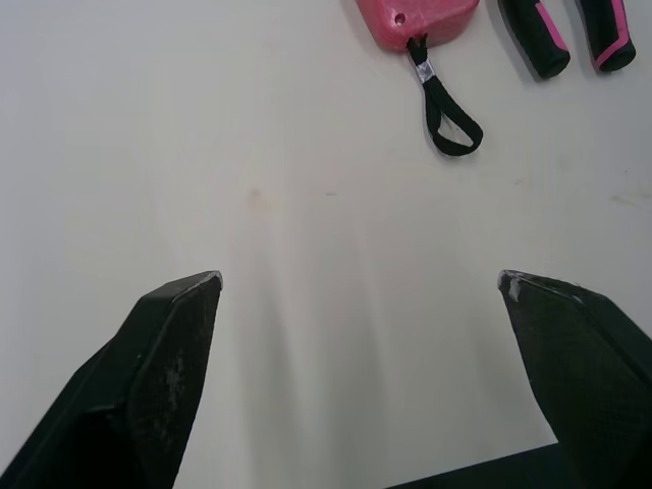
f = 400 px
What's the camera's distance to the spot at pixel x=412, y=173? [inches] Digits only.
6.8

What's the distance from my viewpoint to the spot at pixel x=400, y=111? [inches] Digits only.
7.1

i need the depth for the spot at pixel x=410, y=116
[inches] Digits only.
7.1

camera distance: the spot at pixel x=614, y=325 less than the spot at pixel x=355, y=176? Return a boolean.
True

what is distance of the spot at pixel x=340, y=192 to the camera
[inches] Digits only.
6.7

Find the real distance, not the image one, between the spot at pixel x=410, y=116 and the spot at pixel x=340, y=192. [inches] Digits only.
1.9

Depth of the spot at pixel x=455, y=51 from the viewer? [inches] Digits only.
7.4

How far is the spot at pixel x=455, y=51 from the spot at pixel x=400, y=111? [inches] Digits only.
1.7

